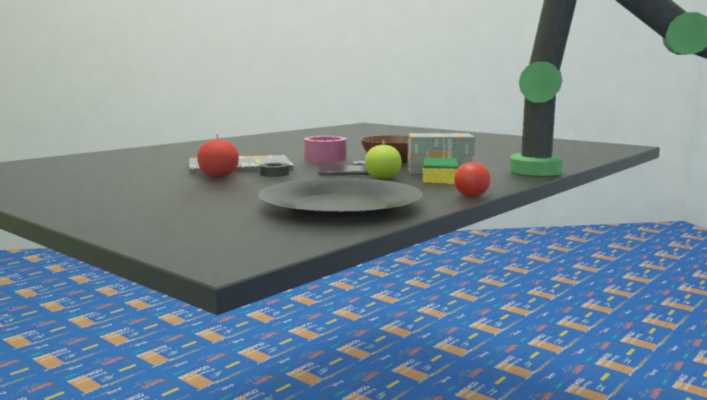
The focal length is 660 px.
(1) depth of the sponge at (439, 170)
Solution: That's 1.21 metres.
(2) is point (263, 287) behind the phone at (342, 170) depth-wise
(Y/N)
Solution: N
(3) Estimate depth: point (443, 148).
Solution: The camera is 1.31 metres from point (443, 148).
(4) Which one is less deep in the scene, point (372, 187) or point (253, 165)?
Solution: Point (372, 187).
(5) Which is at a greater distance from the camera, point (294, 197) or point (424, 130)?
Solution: Point (424, 130) is more distant.
